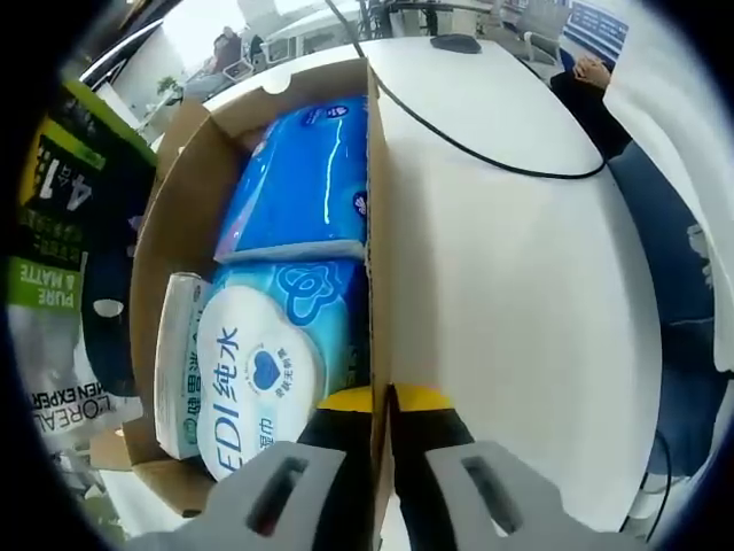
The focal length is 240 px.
depth diff pixel (434, 101) - pixel (362, 301) = 11.3 centimeters
depth diff pixel (220, 136) - pixel (460, 402) = 3.3 centimeters
depth diff pixel (236, 142) - pixel (312, 294) = 7.0 centimeters
3D distance between pixel (236, 142) and pixel (266, 233) = 14.6 centimeters
measured depth of pixel (266, 233) = 11.6 centimeters
Distance (pixel (220, 136), pixel (362, 301)) = 20.7 centimeters
